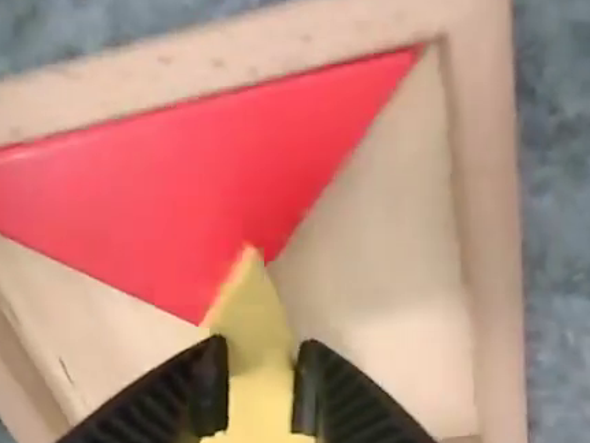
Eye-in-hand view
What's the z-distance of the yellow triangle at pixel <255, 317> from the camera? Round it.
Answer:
~13 centimetres
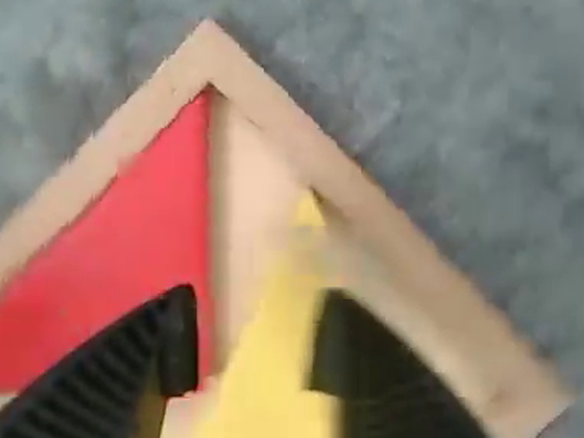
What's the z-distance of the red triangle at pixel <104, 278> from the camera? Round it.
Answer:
~17 centimetres
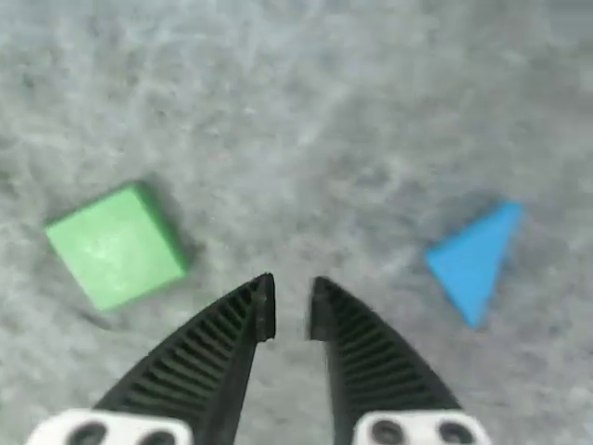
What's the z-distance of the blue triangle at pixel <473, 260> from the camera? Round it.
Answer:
~15 centimetres
